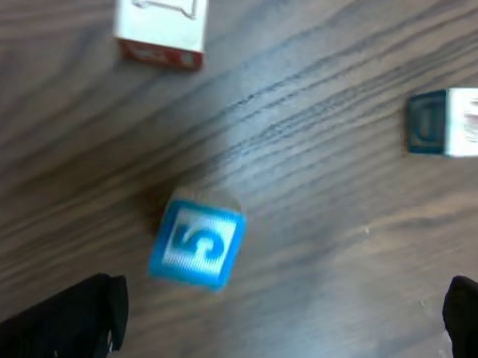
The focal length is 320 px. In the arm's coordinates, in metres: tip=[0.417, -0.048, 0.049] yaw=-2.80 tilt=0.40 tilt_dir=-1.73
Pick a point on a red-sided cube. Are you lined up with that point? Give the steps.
Red-sided cube: at (161, 29)
Spot straight below the gripper: (246, 237)
Offset right in the picture: about -0.033 m
Offset up in the picture: about 0.082 m
Picture right, in the arm's axes = (cos(yaw), sin(yaw)) = (cos(-2.80), sin(-2.80)) = (-0.942, -0.335)
Picture up, in the arm's axes = (-sin(yaw), cos(yaw)) = (0.335, -0.942)
Move = offset right * picture right + offset up * picture up = -0.033 * (-0.942, -0.335) + 0.082 * (0.335, -0.942) = (0.059, -0.066) m
Goal = tip + move = (0.417, -0.048) + (0.059, -0.066) = (0.476, -0.114) m
Length of the move = sqrt(0.059^2 + (-0.066)^2) = 0.089 m
Lined up (within 0.02 m)? 0.089 >= 0.02, so no
